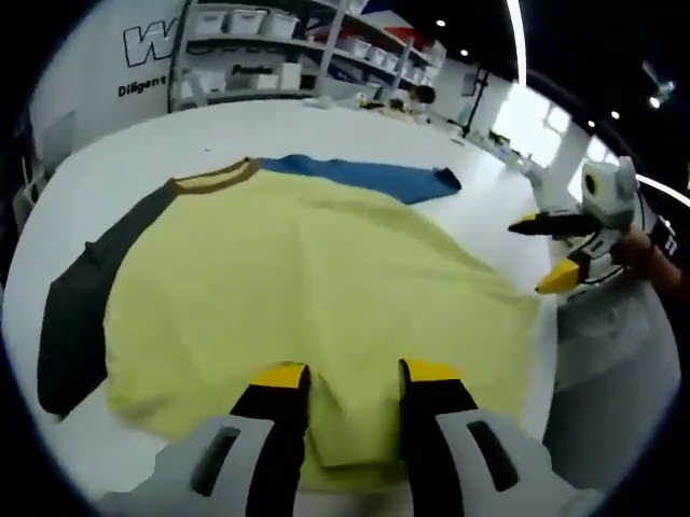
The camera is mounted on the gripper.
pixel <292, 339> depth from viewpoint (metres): 0.137
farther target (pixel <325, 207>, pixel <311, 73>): pixel <311, 73>
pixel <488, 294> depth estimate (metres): 0.214
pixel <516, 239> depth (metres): 0.347
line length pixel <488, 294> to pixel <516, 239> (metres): 0.223
